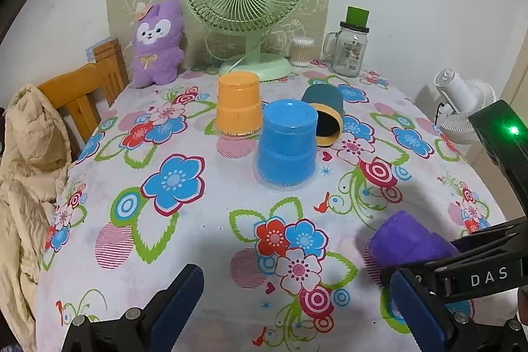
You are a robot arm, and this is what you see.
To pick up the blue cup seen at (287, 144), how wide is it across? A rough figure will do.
6 cm
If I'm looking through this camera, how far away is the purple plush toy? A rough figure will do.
36 cm
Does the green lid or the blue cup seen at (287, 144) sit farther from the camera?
the green lid
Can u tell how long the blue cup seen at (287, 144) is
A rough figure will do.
9 cm
